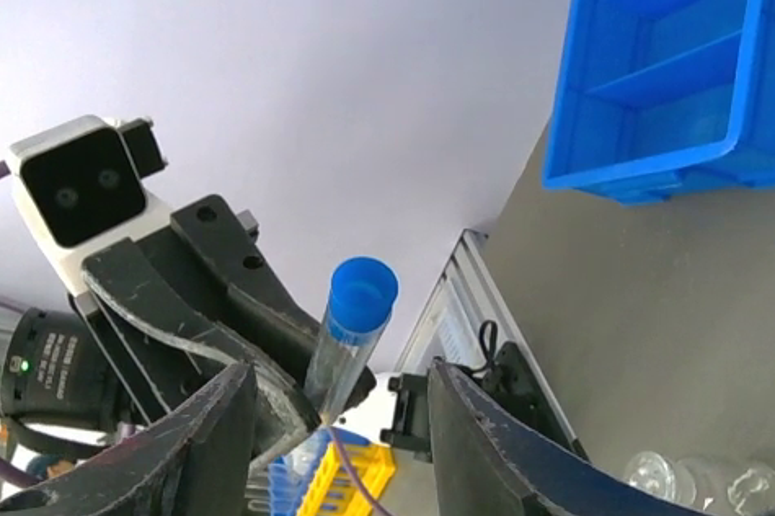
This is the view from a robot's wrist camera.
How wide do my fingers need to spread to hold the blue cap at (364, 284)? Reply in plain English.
That'd be about 1.2 cm.
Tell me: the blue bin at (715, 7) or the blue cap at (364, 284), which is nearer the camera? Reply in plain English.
Closer: the blue cap
